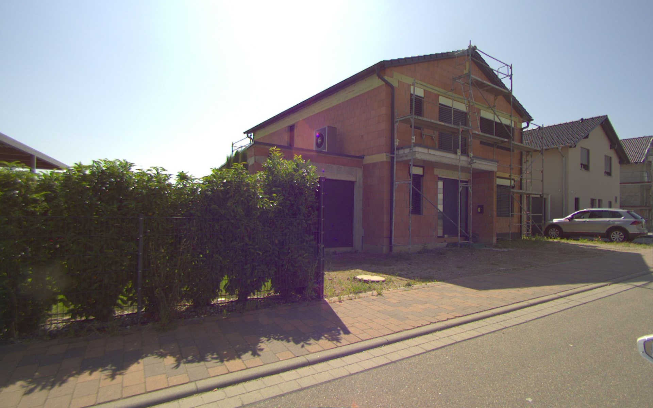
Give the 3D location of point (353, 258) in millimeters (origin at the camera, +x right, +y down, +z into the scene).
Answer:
(771, 1568, 10447)

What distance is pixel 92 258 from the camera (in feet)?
12.7

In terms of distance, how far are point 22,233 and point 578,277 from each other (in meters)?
9.39

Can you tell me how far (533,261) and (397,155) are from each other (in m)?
5.01

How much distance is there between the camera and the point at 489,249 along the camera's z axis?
11680 mm

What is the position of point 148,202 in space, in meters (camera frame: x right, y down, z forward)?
(-2.33, -0.04, 4.32)

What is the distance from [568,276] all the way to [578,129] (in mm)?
17891

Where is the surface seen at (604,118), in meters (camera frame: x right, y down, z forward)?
(18.75, -5.75, 22.79)

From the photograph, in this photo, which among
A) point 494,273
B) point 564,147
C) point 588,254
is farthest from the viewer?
point 564,147

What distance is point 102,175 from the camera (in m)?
4.18

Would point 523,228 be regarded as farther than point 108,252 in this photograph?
Yes

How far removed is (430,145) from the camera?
41.9 ft

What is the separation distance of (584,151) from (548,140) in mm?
3565

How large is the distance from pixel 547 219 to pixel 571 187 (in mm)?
3911

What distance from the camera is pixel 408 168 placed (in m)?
10.4

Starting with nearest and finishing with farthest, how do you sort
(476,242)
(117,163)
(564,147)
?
(117,163), (476,242), (564,147)

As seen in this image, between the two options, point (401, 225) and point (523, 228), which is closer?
point (401, 225)

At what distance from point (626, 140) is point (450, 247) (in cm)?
3420

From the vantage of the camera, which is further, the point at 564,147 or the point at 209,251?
the point at 564,147

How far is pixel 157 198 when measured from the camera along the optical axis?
4440 mm

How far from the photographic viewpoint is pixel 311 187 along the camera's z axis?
5466 millimetres

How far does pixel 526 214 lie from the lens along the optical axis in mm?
17225

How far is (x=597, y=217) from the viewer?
16.9 m
